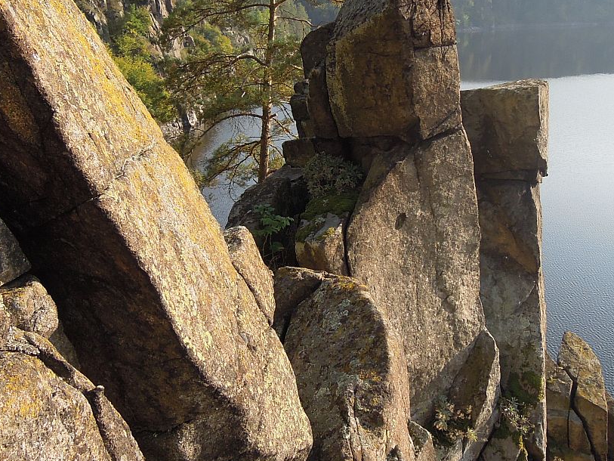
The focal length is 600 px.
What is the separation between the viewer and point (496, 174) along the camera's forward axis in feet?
41.9

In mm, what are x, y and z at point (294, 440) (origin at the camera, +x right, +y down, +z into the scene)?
(-121, 2147, 6487)

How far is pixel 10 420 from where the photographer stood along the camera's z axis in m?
3.82

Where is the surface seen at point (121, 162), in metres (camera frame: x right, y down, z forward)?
(-1.54, -0.58, 4.97)

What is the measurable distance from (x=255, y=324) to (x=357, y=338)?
6.00 feet

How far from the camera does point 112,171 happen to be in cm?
480

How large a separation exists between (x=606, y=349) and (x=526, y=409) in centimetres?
1648

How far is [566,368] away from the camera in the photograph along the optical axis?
16780mm

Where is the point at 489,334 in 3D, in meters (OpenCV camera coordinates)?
(3.40, 1.90, 11.40)

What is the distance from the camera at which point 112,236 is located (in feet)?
15.4

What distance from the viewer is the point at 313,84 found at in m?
11.0

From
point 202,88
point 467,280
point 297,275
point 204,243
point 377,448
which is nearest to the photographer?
point 204,243

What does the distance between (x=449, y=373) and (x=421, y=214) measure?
115 inches

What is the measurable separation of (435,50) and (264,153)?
391 inches

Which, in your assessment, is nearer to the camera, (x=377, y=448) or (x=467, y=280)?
(x=377, y=448)

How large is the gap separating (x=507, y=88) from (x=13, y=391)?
428 inches

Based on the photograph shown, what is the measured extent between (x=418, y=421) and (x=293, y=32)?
17625mm

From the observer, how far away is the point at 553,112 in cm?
5654

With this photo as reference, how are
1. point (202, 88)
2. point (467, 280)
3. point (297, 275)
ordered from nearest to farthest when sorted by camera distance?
point (297, 275), point (467, 280), point (202, 88)

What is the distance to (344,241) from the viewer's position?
31.6 feet

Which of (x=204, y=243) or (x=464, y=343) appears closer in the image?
(x=204, y=243)

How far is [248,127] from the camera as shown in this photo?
38.7 meters
